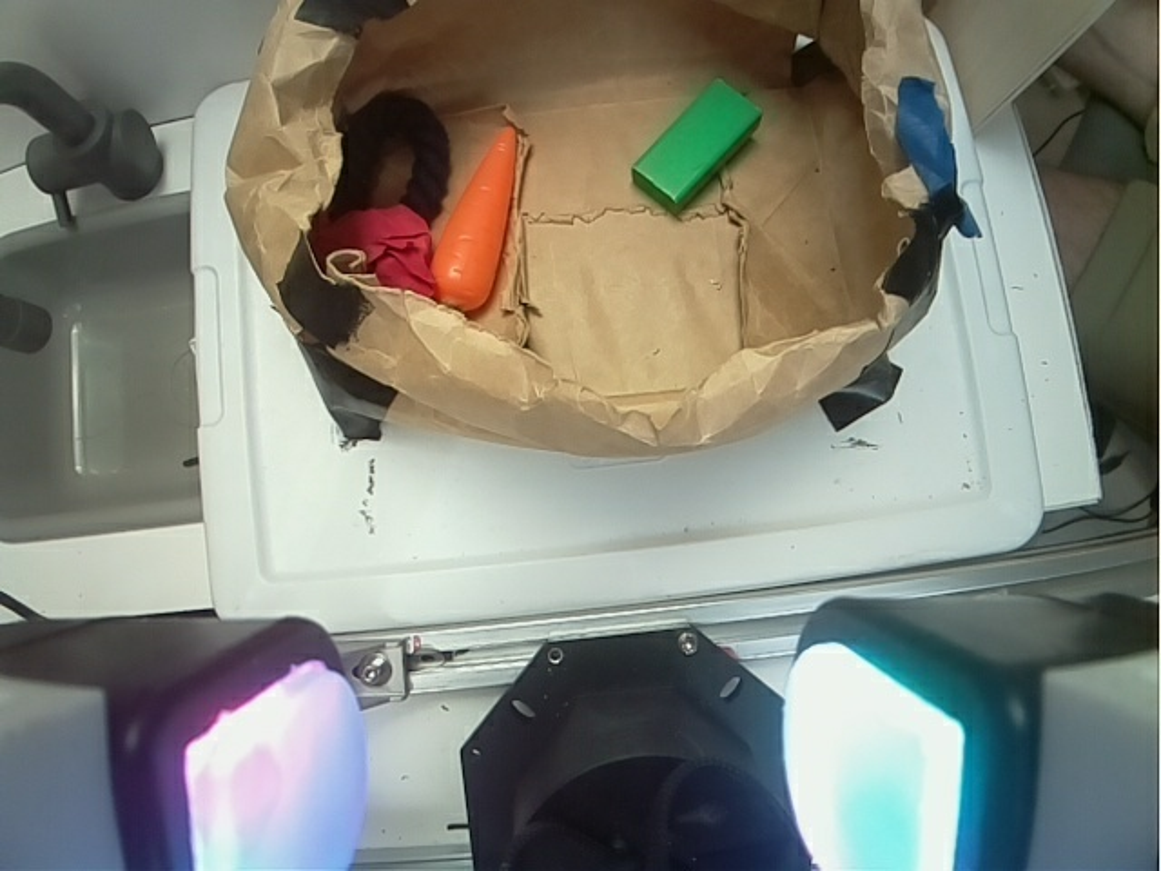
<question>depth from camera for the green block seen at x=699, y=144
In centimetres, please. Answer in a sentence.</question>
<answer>The camera sees the green block seen at x=699, y=144 at a depth of 27.7 cm.</answer>
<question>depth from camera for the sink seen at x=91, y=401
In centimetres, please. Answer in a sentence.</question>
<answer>The camera sees the sink seen at x=91, y=401 at a depth of 34.0 cm.</answer>
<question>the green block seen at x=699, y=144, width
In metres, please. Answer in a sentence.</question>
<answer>The width of the green block seen at x=699, y=144 is 0.031 m.</answer>
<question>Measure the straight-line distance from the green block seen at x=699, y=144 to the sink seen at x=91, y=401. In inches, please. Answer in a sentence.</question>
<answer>The distance of the green block seen at x=699, y=144 from the sink seen at x=91, y=401 is about 14.5 in.</answer>
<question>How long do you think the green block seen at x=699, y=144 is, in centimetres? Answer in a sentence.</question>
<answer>Measured along its longest side, the green block seen at x=699, y=144 is about 6.7 cm.</answer>
